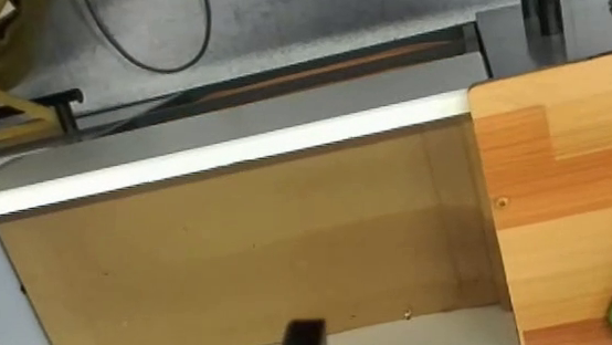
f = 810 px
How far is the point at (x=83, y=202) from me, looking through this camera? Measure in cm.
55.4 cm
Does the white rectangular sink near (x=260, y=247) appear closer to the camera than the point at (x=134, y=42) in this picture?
Yes
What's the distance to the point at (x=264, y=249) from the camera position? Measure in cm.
54.4 cm
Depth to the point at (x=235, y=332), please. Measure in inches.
22.4 in
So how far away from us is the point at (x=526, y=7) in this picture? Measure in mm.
605 mm
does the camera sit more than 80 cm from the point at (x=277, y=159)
No
